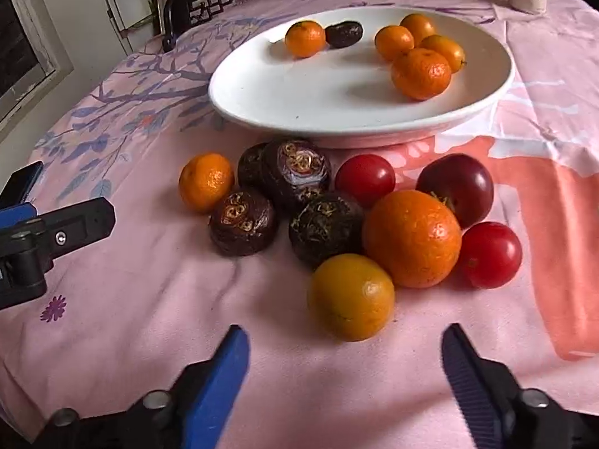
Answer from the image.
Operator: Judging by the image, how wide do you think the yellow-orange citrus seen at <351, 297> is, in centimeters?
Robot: 3 cm.
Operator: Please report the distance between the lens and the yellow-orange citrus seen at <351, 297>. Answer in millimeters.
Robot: 131 mm.
